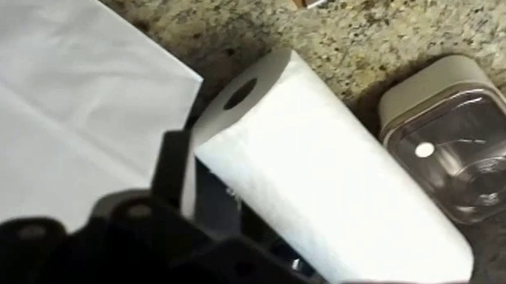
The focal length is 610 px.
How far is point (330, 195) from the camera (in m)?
0.55
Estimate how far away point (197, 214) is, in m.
0.56
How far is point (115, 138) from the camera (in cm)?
43.7
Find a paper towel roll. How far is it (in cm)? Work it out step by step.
Location: (326, 178)
Edge pixels: (290, 244), (389, 154)
Span in pixels = √((389 - 290)² + (244 - 154)²) = 134 px
Real span ≈ 12.8 cm
Distance = focal length · real span / span in pixels = 610 · 12.8 / 134 = 58.3 cm
